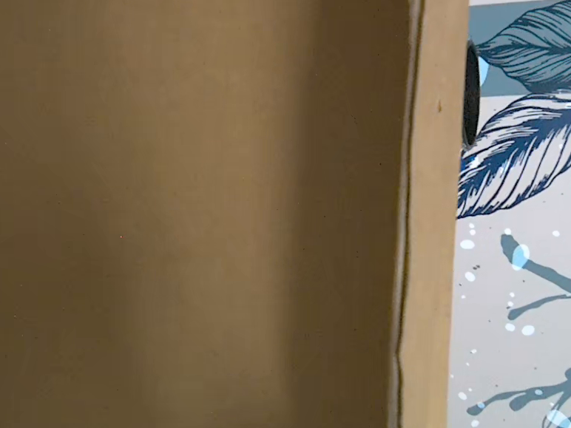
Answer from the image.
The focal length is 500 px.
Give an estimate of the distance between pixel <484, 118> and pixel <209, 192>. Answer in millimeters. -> 413 mm
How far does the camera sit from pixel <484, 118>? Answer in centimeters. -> 48.5 cm
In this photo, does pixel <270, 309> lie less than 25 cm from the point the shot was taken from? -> Yes
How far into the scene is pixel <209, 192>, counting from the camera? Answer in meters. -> 0.153 m
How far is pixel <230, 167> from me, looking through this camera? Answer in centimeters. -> 14.9 cm
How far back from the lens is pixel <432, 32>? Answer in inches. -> 3.6 in
